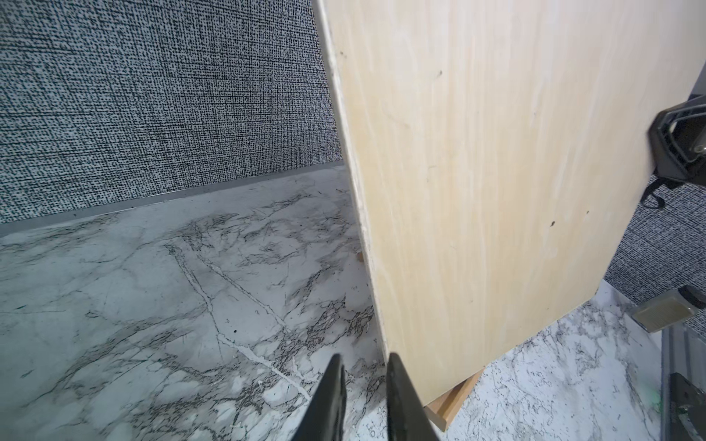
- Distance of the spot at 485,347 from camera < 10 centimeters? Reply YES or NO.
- NO.
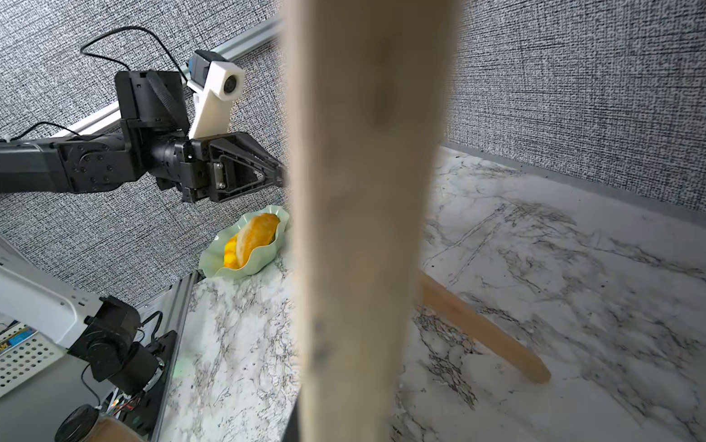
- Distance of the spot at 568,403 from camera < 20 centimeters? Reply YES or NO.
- NO.
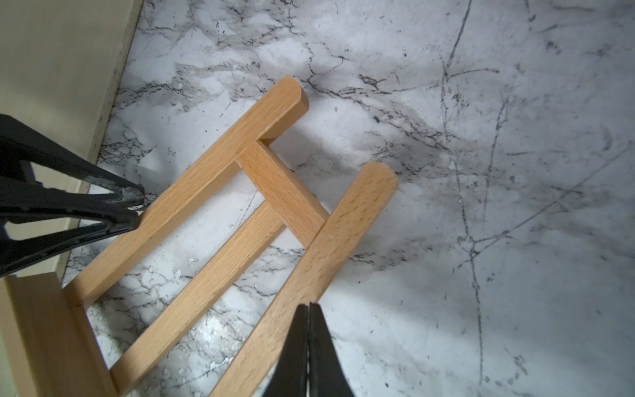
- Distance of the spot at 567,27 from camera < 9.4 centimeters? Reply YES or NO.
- NO.
